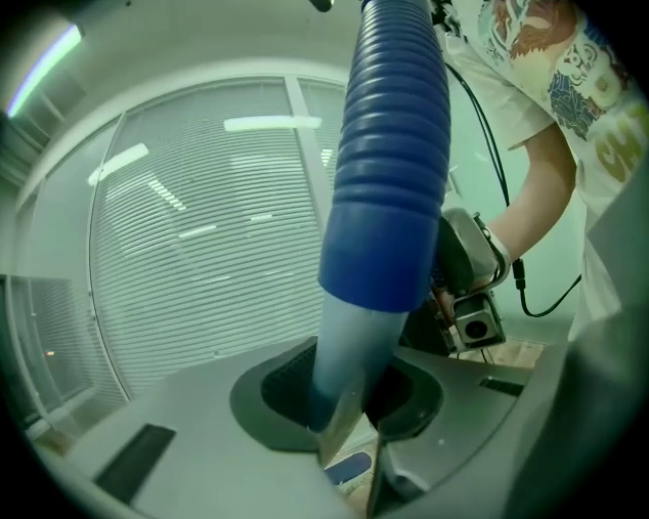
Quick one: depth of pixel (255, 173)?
63.2cm

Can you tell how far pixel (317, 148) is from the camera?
73.0cm

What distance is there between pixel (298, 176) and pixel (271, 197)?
17.2cm

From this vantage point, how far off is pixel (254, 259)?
59.8cm

